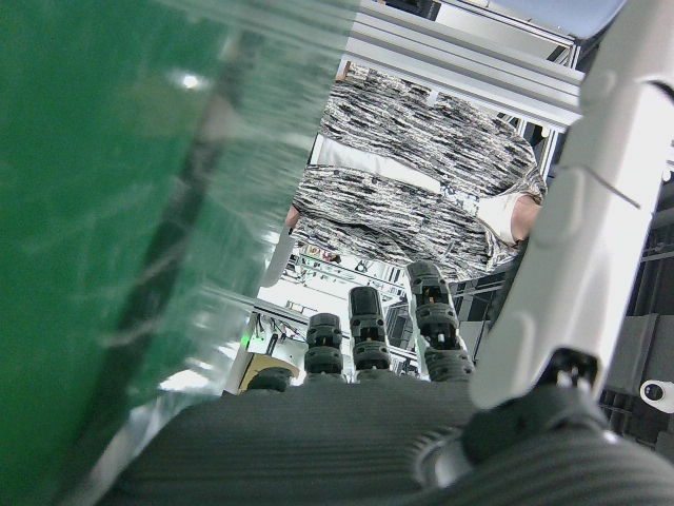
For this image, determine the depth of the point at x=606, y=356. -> Depth: 7.8 cm.
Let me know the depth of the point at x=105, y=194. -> Roughly 7.1 cm.
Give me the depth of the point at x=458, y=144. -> Approximately 125.9 cm.
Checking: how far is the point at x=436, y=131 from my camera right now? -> Around 126.5 cm.
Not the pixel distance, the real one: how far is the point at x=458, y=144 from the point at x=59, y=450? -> Looks like 127.0 cm.
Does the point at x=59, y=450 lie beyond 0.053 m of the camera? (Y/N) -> Y
